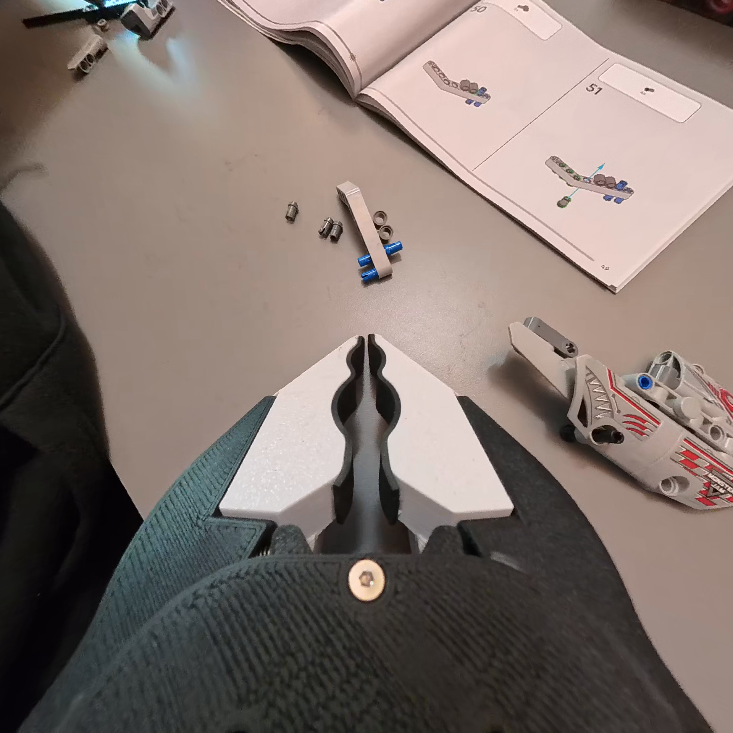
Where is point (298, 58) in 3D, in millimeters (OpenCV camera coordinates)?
(-48, -218, 217)

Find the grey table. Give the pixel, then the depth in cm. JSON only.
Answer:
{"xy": [178, 159], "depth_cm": 20.5}

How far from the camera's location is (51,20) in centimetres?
26.1

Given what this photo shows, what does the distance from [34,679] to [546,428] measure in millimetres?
245

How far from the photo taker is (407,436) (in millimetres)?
81

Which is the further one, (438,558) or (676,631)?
(676,631)

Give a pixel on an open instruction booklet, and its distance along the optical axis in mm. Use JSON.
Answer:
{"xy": [555, 119], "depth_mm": 176}

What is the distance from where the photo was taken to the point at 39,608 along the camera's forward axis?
13.4 cm

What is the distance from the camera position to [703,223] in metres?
0.151

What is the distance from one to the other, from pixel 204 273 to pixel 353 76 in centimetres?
15.0

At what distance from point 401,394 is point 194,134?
23.9 centimetres

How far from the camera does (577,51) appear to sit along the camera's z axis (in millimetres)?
187

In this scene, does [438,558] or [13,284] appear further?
[13,284]

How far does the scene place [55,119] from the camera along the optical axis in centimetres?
23.0

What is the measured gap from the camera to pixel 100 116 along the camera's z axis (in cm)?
22.5

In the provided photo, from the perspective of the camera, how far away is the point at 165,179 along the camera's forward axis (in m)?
0.201

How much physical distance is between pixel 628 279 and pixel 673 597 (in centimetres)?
13.2

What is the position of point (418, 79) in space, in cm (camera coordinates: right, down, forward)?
(3.2, -17.7, 18.9)

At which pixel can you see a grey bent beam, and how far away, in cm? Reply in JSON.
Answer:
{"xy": [363, 222], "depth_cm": 15.6}

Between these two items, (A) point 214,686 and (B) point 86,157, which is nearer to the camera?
(A) point 214,686

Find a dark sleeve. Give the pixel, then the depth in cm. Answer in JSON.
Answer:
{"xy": [36, 376], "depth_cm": 14.9}
